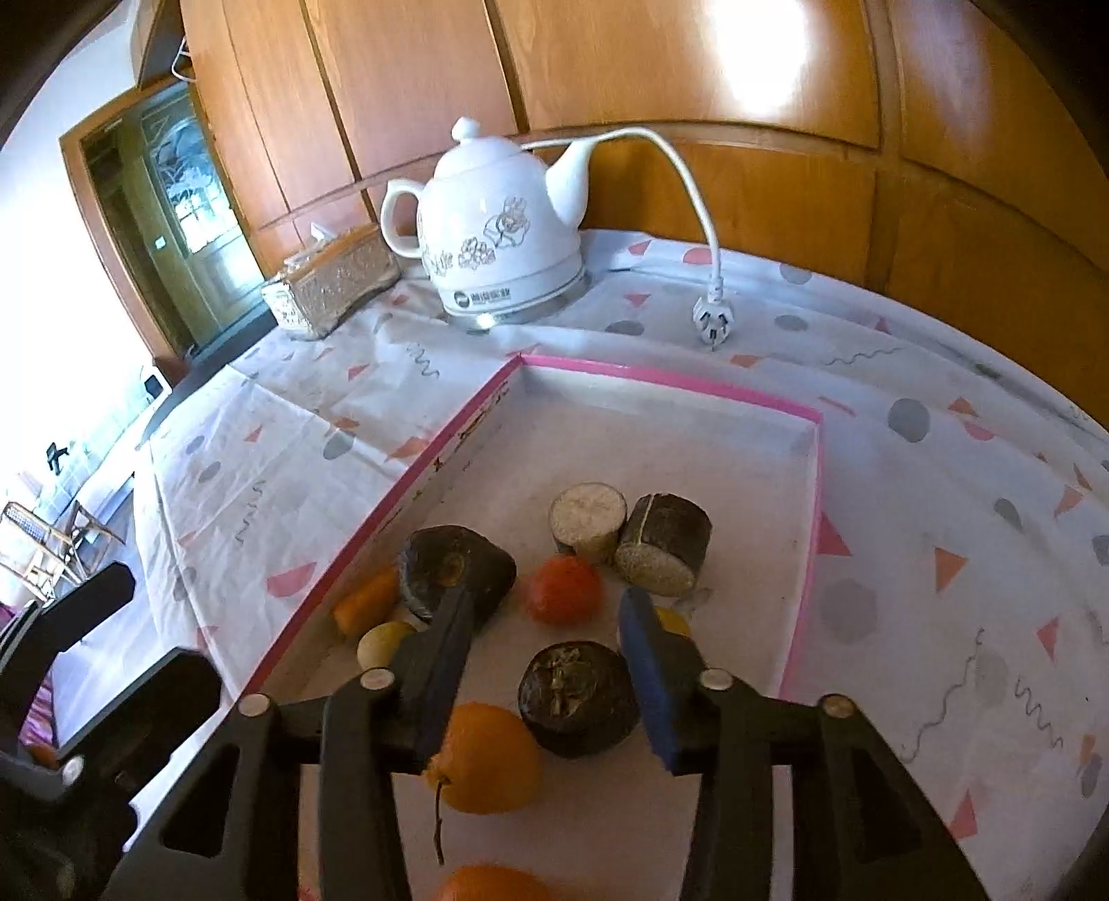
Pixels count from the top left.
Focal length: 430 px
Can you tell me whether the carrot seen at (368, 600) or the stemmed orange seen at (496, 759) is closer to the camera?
The stemmed orange
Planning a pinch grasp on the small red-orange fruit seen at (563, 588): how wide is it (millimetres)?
31 mm
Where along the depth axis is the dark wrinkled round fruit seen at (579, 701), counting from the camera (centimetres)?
12.6 cm
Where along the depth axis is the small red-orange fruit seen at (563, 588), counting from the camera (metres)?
0.158 m
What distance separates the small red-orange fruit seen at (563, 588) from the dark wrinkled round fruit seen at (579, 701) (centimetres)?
4.5 cm
